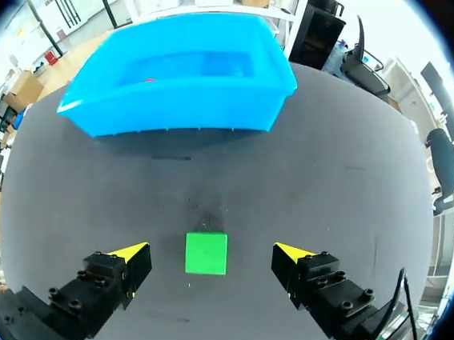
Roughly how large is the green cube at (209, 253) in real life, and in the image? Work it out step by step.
True span ~ 2.8 cm
Edges: (184, 253), (226, 254)
Span in the image = sqrt((226 - 184)**2 + (254 - 253)**2) = 42 px
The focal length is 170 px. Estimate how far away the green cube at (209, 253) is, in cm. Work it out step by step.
Depth = focal length * true span / span in the image = 170 * 2.8 / 42 = 11.3 cm
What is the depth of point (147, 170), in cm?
15.2
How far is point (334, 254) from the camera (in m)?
0.132
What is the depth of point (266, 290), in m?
0.126
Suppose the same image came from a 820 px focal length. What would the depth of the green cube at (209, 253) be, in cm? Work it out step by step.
Depth = focal length * true span / span in the image = 820 * 2.8 / 42 = 54.7 cm
